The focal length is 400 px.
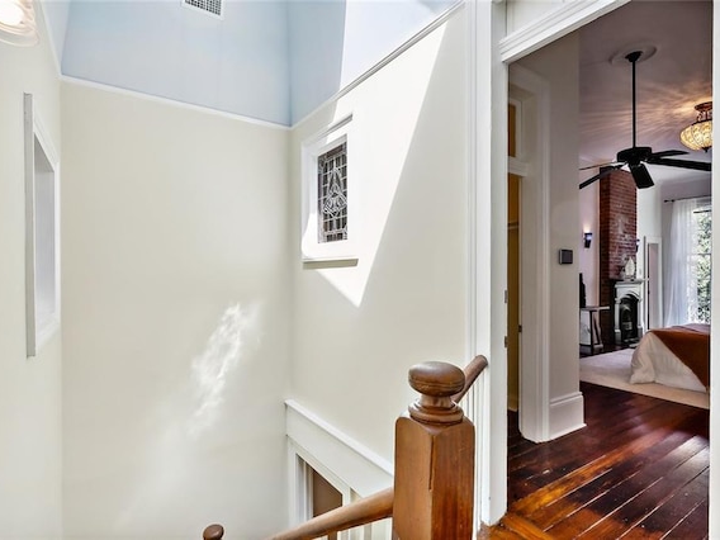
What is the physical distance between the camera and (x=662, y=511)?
1.90 meters

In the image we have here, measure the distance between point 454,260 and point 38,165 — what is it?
237cm

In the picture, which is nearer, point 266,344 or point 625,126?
point 266,344

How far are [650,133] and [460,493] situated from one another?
6447 mm

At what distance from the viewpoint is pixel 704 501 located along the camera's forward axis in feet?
6.48

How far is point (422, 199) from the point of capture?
223cm

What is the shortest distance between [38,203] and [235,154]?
1573mm

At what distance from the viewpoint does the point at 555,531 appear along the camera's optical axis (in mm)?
1733

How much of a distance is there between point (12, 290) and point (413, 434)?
5.28ft

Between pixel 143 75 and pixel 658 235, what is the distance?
8531 millimetres

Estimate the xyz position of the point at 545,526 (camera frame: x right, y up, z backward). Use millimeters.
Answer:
(818, -1133, -1771)

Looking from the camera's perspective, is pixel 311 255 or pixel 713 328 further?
pixel 311 255

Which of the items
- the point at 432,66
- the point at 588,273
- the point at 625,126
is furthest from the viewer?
the point at 588,273

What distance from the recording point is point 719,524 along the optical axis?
3.66 feet

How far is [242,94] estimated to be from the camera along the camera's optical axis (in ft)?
11.5

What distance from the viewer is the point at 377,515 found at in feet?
2.69

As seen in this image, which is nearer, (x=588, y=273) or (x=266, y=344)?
(x=266, y=344)

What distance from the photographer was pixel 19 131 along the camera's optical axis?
1547mm

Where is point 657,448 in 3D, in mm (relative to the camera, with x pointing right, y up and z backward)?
(1889, -1133, -2575)

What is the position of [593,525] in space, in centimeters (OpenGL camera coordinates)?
(103, -112, -177)

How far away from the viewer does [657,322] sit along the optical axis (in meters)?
7.43

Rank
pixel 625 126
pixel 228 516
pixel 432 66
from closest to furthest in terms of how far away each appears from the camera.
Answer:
pixel 432 66, pixel 228 516, pixel 625 126

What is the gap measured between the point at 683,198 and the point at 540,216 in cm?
645
